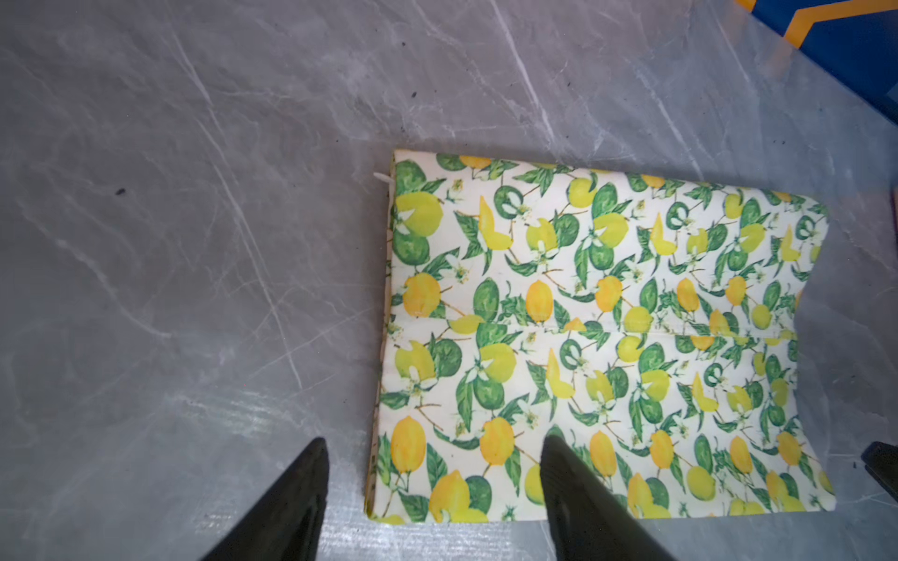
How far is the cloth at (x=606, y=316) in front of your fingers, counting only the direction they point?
11.5 cm in the pointing direction.

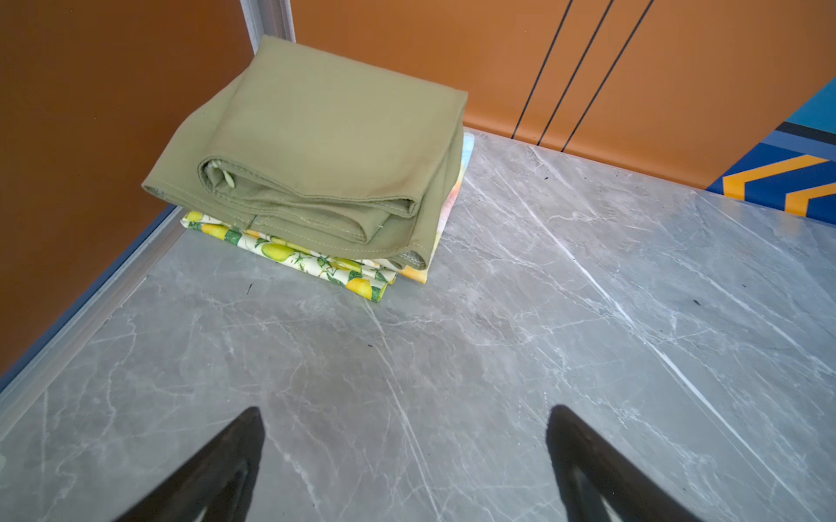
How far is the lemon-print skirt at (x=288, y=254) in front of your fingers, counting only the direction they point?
14.6 cm in the pointing direction.

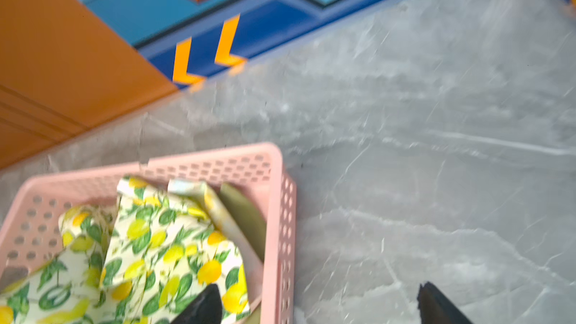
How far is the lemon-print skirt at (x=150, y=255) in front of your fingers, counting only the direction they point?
11.4 cm in the pointing direction.

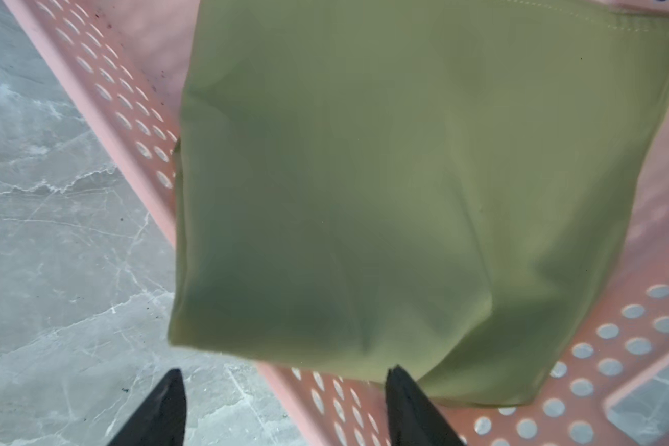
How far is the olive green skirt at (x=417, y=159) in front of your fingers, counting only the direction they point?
10.6 cm in the pointing direction.

